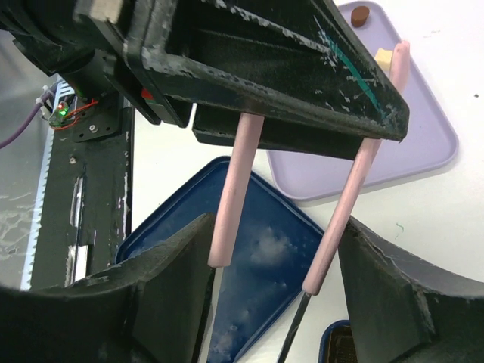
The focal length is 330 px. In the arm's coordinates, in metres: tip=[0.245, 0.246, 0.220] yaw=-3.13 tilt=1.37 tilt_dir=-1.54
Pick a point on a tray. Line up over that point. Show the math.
Tray: at (309, 175)
Where the gripper would land: (274, 219)
Offset right in the image ≈ 0.016 m
Offset up in the image ≈ 0.136 m
Image right, in the arm's axes = (cos(yaw), sin(yaw)) = (cos(-3.13), sin(-3.13)) = (-1.000, -0.012)
Image up, in the arm's axes = (-sin(yaw), cos(yaw)) = (0.012, -1.000)
Move = offset right × image right + offset up × image up = 0.016 × (-1.000, -0.012) + 0.136 × (0.012, -1.000) = (-0.014, -0.136) m
New position = tip + move = (0.245, 0.246) + (-0.014, -0.136) = (0.231, 0.110) m
Distance to move = √((-0.014)² + (-0.136)²) = 0.137 m
Already lined up (within 0.02 m)? 0.137 ≥ 0.02, so no
